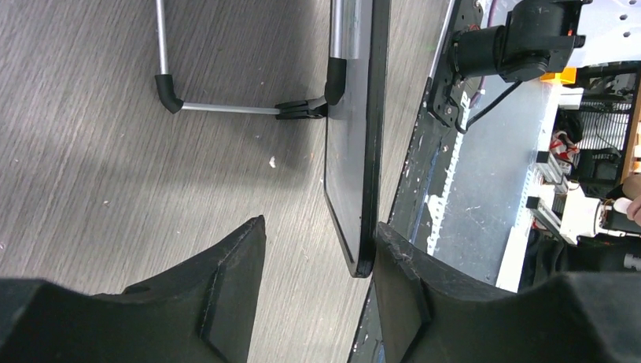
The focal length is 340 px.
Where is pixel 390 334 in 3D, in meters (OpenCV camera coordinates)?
(0.021, 0.045, 0.099)

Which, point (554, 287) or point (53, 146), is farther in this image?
point (53, 146)

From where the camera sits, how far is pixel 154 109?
0.232 meters

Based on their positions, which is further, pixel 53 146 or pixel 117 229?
pixel 117 229

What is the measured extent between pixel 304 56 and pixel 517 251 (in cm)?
71.3

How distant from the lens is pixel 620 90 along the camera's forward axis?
2.906 m

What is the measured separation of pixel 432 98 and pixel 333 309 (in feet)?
0.986

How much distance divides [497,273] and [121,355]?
0.797 meters

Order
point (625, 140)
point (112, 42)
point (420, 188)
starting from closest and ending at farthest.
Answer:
point (112, 42)
point (420, 188)
point (625, 140)

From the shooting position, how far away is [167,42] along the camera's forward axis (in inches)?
9.17

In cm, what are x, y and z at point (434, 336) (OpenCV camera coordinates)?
(2.2, 2.9, 6.3)

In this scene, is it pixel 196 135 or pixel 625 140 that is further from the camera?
pixel 625 140

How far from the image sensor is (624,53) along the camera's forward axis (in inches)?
14.19

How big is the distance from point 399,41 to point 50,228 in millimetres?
382

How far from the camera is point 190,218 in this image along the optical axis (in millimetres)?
257

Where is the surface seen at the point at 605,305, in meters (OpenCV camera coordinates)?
(0.027, 0.012, 0.032)

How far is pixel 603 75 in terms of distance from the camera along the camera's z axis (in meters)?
2.897

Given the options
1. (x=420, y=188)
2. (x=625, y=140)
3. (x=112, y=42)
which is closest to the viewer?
(x=112, y=42)

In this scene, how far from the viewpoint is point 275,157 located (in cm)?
30.4

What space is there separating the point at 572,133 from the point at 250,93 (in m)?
4.048

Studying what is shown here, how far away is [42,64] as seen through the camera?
19.0cm

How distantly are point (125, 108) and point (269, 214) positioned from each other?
0.141 meters

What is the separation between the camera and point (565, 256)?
1.138 m
